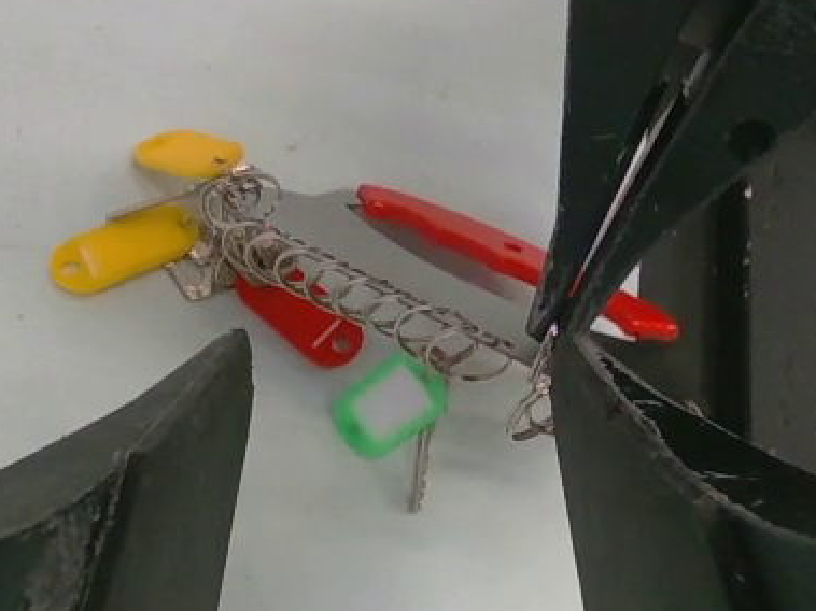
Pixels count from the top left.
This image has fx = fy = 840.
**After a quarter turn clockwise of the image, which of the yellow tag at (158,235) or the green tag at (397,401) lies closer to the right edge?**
The yellow tag

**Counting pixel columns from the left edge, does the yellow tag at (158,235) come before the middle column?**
Yes

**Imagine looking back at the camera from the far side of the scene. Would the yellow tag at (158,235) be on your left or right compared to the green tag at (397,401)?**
Right

